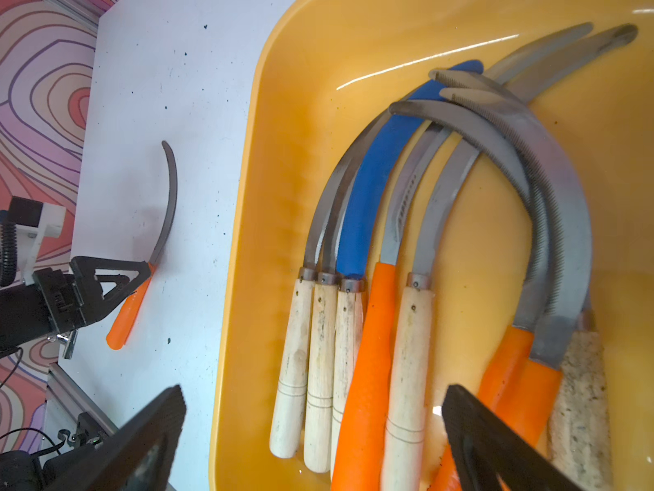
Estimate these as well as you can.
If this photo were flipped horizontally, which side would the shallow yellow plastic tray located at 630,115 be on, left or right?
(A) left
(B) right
(A)
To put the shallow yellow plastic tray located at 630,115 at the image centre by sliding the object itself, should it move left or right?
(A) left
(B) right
(A)
